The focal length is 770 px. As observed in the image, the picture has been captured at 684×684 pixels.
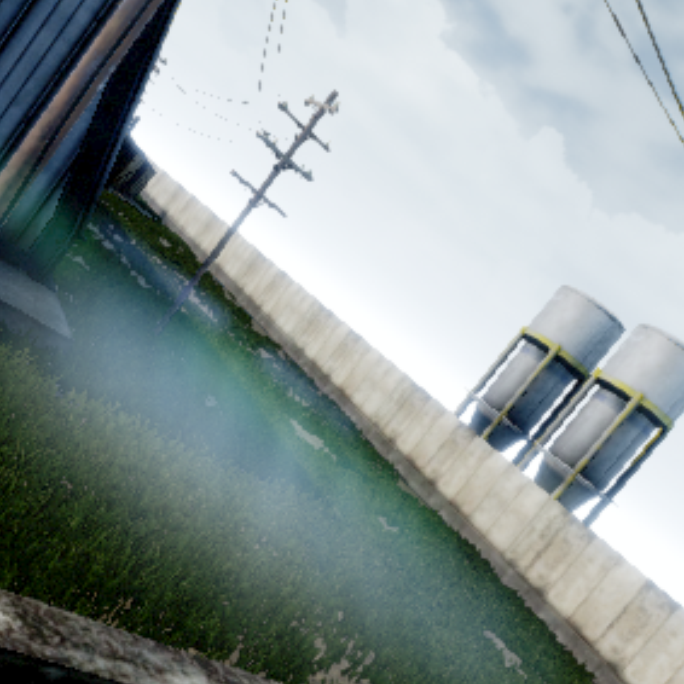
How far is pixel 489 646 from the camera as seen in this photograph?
20.2 meters

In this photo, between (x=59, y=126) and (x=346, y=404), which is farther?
(x=346, y=404)

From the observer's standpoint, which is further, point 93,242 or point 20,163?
point 93,242

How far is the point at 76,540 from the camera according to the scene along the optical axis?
1007 cm

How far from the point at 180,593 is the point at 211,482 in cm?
445

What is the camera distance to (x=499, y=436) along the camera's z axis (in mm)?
41838

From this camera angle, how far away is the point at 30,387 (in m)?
13.8

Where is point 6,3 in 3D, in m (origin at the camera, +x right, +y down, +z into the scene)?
(-7.16, -7.14, 16.30)

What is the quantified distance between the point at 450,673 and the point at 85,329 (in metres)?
11.8

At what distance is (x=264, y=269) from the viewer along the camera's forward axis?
53.8 metres

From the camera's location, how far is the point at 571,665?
2394 cm

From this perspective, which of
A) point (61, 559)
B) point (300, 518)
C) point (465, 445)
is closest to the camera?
point (61, 559)

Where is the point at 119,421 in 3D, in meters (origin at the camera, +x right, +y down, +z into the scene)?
(-4.34, 1.57, 14.73)

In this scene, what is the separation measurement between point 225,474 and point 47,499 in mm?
6692

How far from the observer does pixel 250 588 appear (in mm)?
12529

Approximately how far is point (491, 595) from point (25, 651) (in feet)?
79.1

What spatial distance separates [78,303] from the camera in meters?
21.1

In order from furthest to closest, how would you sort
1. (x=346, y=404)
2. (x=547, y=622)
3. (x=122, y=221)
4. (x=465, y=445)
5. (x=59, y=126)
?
1. (x=122, y=221)
2. (x=346, y=404)
3. (x=465, y=445)
4. (x=547, y=622)
5. (x=59, y=126)

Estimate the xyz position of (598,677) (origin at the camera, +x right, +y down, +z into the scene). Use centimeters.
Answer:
(812, 1079, 2483)

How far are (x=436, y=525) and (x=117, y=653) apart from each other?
27.6 m

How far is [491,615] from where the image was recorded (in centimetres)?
2335

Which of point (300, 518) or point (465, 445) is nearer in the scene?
point (300, 518)

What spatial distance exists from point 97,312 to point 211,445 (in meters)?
6.48
